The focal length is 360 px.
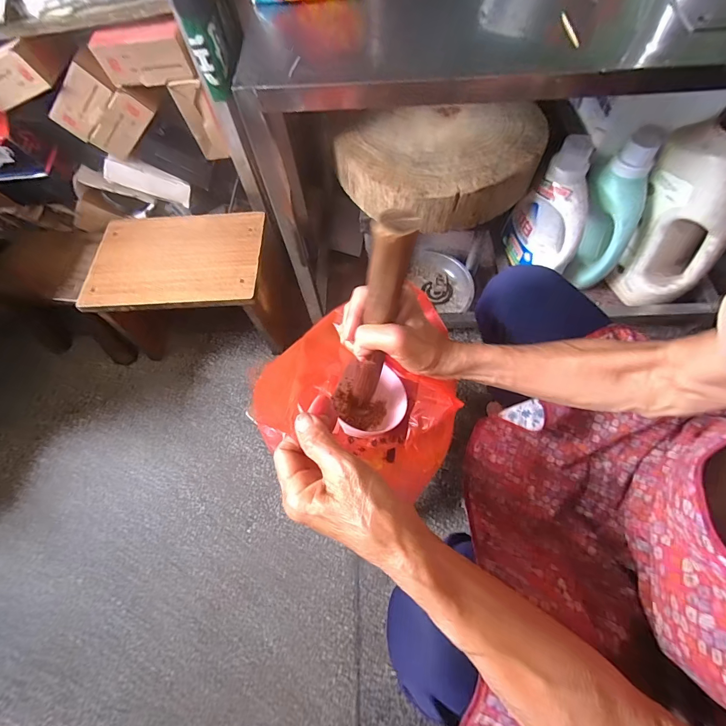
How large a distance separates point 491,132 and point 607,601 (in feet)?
2.237

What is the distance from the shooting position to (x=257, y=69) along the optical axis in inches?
18.62

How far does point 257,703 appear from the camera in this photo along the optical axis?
1.767 ft

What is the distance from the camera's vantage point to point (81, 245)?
715mm

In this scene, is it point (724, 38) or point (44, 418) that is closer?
point (724, 38)

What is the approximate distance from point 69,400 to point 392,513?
0.825 meters

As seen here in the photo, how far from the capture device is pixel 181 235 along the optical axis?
67.1 centimetres

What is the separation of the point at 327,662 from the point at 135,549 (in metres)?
0.373

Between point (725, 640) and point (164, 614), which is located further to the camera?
point (164, 614)

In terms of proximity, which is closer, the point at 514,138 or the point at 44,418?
the point at 514,138

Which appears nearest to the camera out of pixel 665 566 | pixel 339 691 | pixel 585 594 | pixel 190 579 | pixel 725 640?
pixel 725 640

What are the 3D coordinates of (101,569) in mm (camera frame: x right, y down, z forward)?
(-444, 352, 618)

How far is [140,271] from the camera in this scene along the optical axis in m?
0.633

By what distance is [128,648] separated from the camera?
569 millimetres

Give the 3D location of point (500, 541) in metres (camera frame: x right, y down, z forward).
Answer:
(0.136, 0.176, 0.359)

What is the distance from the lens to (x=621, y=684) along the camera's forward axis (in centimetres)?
24.6

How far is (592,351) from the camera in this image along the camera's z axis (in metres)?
0.337

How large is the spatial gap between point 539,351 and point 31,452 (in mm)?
922

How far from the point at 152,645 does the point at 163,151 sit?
2.633ft

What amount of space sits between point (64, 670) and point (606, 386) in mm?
851

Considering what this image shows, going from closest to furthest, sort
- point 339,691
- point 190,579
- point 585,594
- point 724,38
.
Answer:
point 585,594 < point 724,38 < point 339,691 < point 190,579

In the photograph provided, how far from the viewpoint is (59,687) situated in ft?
1.812

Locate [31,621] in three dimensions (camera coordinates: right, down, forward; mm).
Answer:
(-537, 419, 589)
